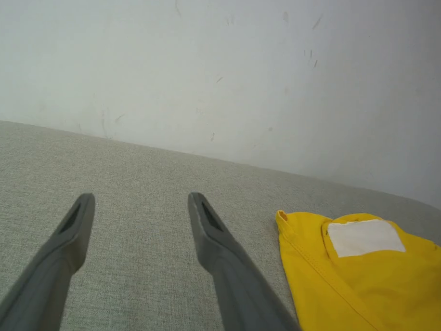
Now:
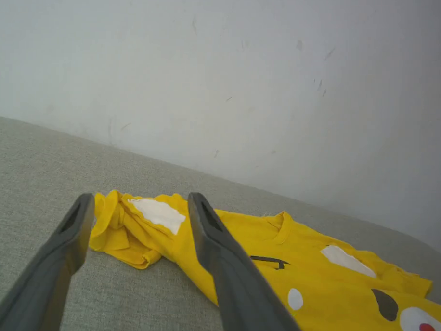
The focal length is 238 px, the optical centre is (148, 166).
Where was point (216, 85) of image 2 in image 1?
[206, 67]
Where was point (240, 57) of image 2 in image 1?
[227, 35]
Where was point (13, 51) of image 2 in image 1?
out of view
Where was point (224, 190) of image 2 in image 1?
[223, 169]
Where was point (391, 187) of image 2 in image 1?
[392, 154]
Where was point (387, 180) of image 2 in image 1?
[387, 147]
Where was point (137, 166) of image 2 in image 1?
[133, 154]
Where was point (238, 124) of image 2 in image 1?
[231, 104]
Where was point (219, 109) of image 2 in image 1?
[211, 90]
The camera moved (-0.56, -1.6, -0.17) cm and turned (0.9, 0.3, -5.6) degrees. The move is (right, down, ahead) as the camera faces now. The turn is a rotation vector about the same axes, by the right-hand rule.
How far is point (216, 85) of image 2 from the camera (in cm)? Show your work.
In image 1: (206, 67)
Lens distortion: small
Without the rotation = (206, 67) rotated by (-0.9, -0.3, 5.6) degrees = (213, 77)
Shift in y = 77 - 85 = -8 px, too small to triangulate
Depth ~ 48.9 cm
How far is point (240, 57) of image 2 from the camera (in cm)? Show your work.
In image 1: (227, 35)
Lens distortion: small
Without the rotation = (227, 35) rotated by (-0.9, -0.3, 5.6) degrees = (237, 48)
Shift in y = 48 - 57 = -9 px, too small to triangulate
Depth ~ 45.6 cm
